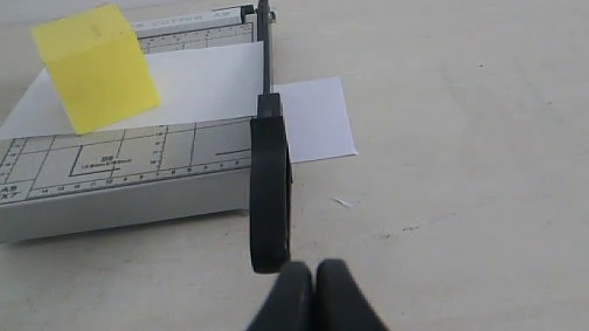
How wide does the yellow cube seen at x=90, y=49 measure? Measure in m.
It measures about 0.059 m.

